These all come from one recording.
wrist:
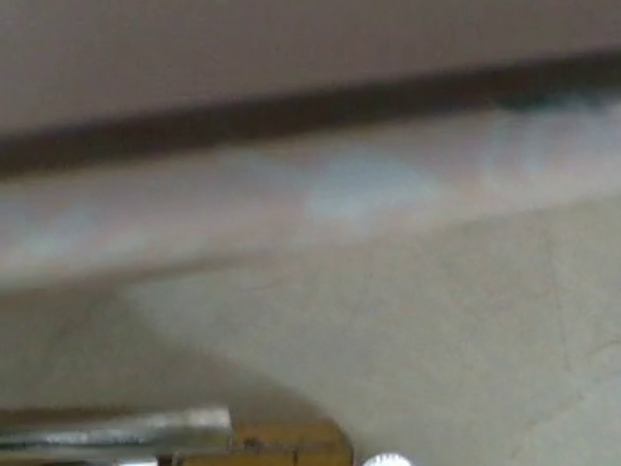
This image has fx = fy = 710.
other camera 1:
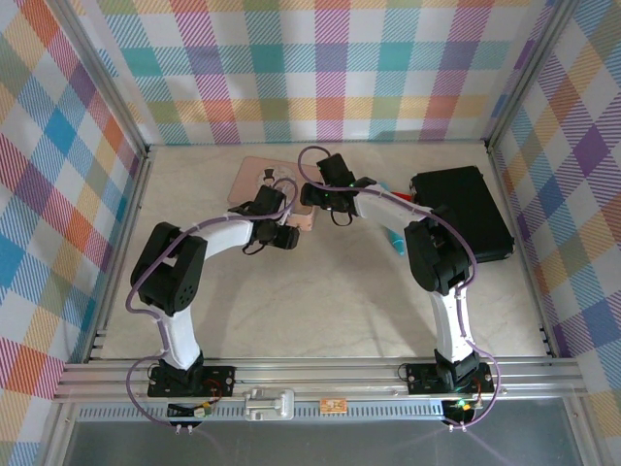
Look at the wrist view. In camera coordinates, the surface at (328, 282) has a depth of 0.108 m.
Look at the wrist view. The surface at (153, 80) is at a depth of 0.107 m.
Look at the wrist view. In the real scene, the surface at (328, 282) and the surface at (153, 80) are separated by 0.040 m, point to point.
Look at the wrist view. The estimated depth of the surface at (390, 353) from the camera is 0.109 m.
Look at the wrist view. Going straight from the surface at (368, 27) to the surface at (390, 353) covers 0.050 m.
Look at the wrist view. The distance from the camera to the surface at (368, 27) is 0.112 m.
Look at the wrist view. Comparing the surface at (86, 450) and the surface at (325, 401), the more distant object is the surface at (325, 401).
